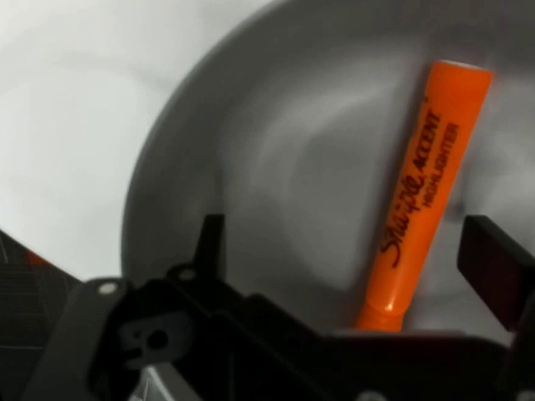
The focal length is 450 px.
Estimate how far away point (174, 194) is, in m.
0.131
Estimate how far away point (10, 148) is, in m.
0.192
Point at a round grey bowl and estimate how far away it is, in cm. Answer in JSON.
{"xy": [260, 144], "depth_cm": 15.8}
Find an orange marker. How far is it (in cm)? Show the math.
Position in the image: (422, 195)
Opposite edges: (394, 191), (446, 206)
Size in the image = √((446 - 394)² + (206 - 191)²) = 54 px
True size ≈ 1.8 cm
Depth = focal length × true size / size in the image = 450 × 1.8 / 54 = 15.0 cm
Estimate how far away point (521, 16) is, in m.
0.122
